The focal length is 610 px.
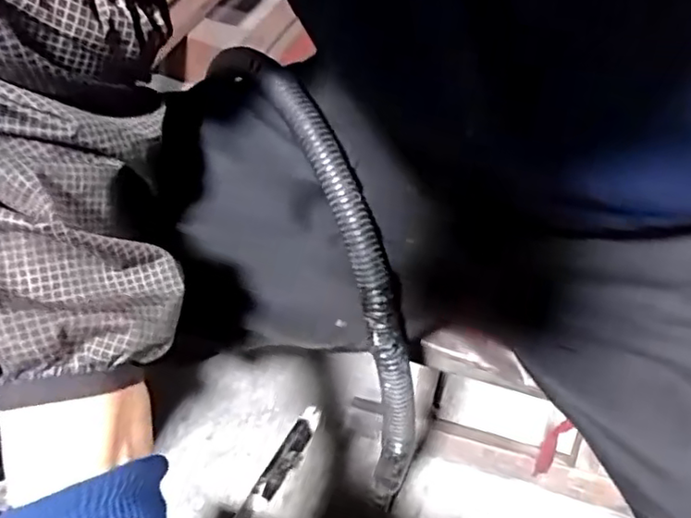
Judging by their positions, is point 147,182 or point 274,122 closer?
point 147,182

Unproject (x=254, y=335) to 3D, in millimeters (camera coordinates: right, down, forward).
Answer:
(-54, 45, 362)

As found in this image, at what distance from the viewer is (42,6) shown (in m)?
0.211

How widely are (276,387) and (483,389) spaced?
23.7 cm

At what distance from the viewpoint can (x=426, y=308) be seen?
359 millimetres

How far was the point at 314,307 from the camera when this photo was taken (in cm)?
37.3

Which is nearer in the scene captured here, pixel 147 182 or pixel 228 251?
pixel 147 182

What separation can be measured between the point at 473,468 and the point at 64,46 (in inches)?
21.45

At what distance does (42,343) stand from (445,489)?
0.494m

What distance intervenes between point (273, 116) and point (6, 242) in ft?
0.579

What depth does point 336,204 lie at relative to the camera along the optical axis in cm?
35.4

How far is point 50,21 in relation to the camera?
0.215 meters

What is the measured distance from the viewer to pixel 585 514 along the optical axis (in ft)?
1.953

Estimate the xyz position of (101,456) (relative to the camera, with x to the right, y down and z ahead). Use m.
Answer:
(-0.094, 0.076, 0.235)

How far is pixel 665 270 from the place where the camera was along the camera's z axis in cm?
31.9

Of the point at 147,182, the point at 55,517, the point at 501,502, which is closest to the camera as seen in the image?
the point at 55,517

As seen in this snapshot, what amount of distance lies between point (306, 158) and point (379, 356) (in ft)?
0.416

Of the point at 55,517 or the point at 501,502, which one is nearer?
the point at 55,517

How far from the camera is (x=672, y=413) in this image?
0.277 meters

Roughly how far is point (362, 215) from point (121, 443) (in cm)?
17.4

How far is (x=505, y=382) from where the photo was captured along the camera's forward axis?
0.447m

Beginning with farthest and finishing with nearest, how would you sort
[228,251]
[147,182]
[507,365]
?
[507,365]
[228,251]
[147,182]

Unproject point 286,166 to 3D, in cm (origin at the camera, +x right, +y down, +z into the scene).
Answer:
(-3.5, -5.5, 36.0)
